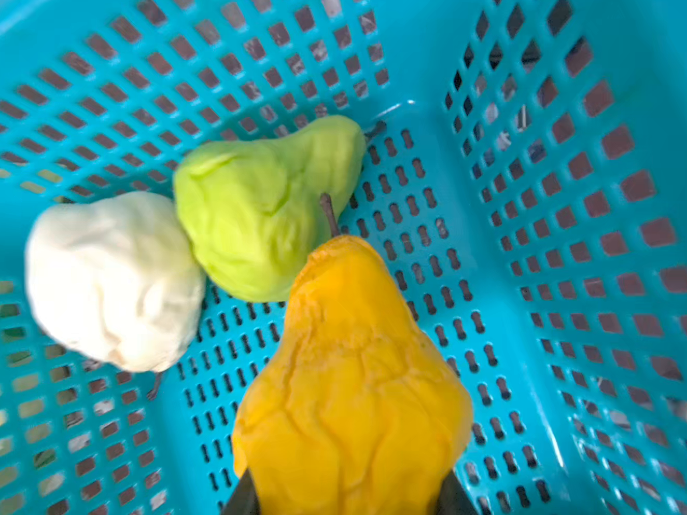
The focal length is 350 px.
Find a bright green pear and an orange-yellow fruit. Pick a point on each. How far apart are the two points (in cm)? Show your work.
Bright green pear: at (247, 188), depth ≈ 12.4 cm
Orange-yellow fruit: at (351, 434), depth ≈ 7.6 cm
Gap across the image ≈ 7.1 cm
Depth gap = 12.4 − 7.6 = 4.8 cm
Distance = √(gap across the image² + depth gap²) = √(7.1² + 4.8²) = 8.6 cm
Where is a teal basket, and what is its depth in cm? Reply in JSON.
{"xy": [597, 207], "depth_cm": 9.6}
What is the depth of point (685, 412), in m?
0.093
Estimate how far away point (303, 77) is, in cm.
14.5
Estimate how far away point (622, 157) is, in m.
0.080
